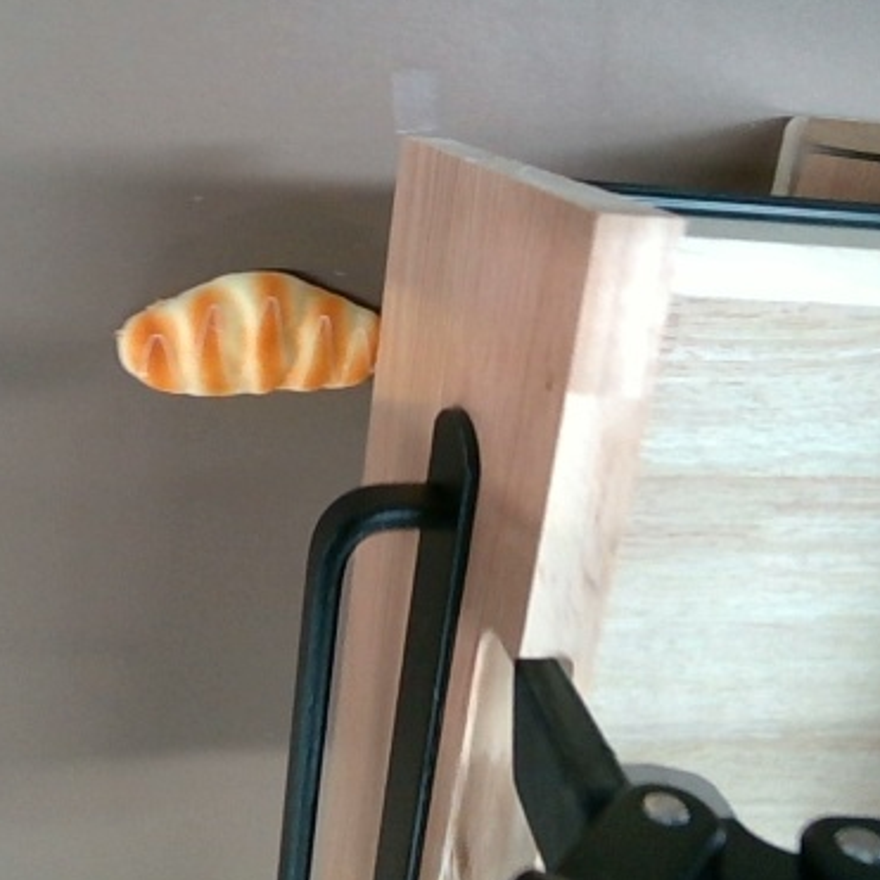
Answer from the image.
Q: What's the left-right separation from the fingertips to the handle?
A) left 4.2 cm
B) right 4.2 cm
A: B
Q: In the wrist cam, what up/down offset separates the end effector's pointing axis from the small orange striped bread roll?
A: up 0.6 cm
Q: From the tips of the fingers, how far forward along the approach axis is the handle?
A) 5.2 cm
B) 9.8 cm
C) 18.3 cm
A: A
